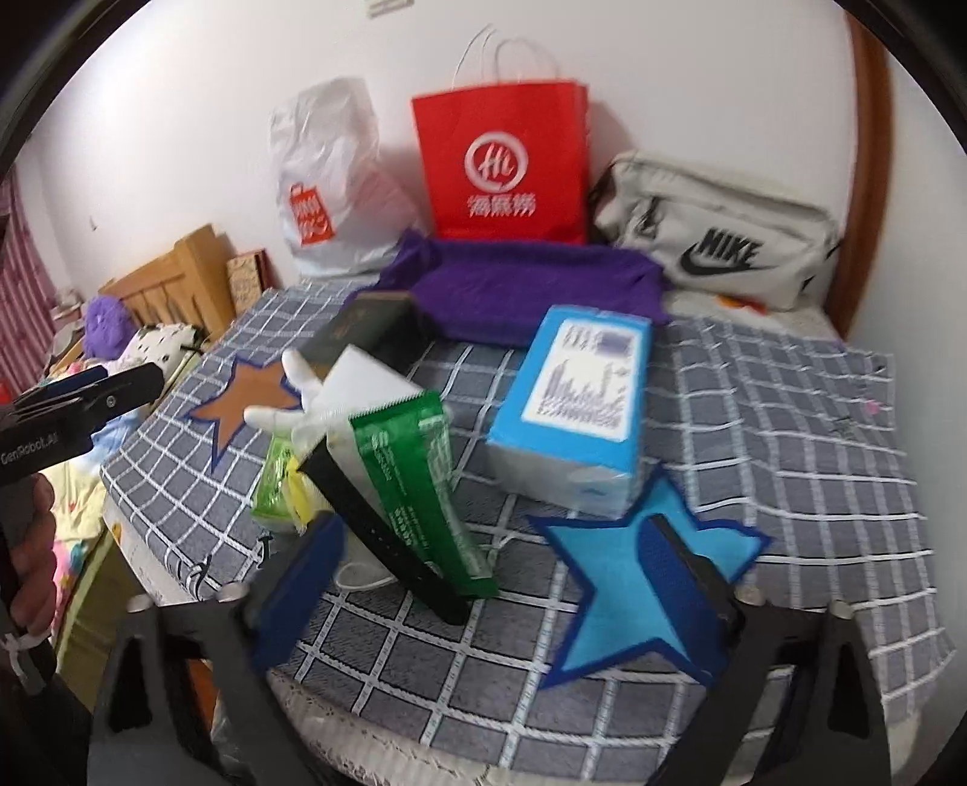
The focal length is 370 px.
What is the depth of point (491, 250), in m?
0.504
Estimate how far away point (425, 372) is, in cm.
35.8
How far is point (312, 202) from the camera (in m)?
0.436
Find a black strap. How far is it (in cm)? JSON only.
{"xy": [417, 577], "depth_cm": 19.3}
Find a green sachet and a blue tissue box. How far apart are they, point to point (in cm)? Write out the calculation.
Green sachet: pixel (401, 440), depth ~ 19.9 cm
Blue tissue box: pixel (565, 435), depth ~ 21.3 cm
Difference in the image plane ~ 9.3 cm
Depth difference = 21.3 - 19.9 = 1.4 cm
Total distance = sqrt(difference in the image plane**2 + depth difference**2) = sqrt(9.3**2 + 1.4**2) = 9.4 cm
